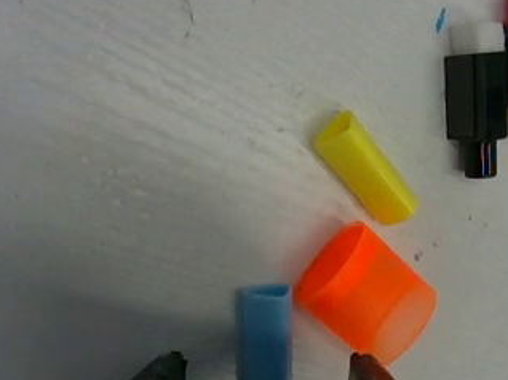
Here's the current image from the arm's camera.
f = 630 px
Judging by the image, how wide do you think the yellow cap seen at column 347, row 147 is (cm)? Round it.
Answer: 1 cm.
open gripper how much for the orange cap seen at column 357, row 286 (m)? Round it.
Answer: 0.03 m.
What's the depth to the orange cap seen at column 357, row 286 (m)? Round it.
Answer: 0.15 m.
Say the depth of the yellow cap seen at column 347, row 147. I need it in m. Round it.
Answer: 0.15 m.
